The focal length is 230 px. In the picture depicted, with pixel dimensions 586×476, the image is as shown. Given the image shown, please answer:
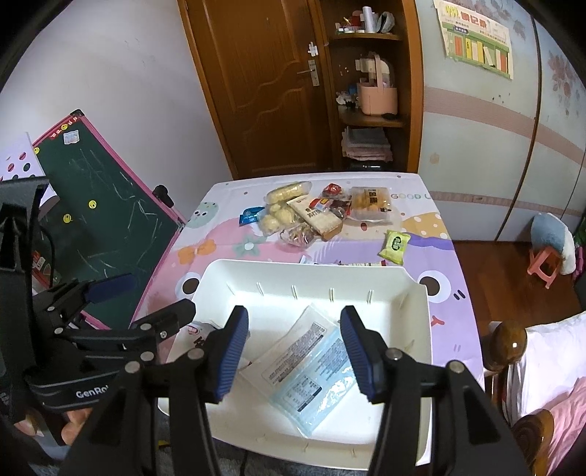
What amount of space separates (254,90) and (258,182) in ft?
3.541

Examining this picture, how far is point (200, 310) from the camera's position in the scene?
11.80 inches

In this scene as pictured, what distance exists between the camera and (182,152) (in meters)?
1.164

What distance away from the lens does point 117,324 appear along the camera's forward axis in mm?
489

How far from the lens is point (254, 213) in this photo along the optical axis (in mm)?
516

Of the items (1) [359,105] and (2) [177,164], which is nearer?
(1) [359,105]

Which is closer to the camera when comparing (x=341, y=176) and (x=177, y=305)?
(x=177, y=305)

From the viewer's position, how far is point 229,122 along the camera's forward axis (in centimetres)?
143.9

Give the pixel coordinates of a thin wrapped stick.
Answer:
[352, 263]

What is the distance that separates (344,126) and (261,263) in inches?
54.32

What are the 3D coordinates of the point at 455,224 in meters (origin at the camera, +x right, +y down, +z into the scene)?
(0.957, -0.162, 1.072)

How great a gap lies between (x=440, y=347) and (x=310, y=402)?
0.204 m

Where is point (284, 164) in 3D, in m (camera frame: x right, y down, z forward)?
(-0.070, -0.688, 1.679)

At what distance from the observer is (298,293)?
0.357m

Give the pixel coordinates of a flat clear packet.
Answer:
(311,370)

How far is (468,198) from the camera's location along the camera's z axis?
92.0 cm

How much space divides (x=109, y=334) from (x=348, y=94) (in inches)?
59.34

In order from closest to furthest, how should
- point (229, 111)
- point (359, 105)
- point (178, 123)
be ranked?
point (359, 105) → point (178, 123) → point (229, 111)

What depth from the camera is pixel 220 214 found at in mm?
577
